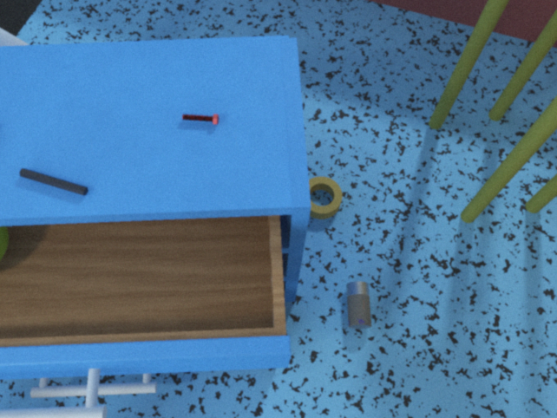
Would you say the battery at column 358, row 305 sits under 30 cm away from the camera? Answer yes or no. No.
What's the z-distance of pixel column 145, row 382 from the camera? 53.5 cm.
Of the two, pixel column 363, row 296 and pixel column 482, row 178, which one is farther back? Pixel column 482, row 178.
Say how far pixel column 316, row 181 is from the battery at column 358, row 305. 16.7 cm.
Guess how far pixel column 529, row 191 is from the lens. 69.1 cm.
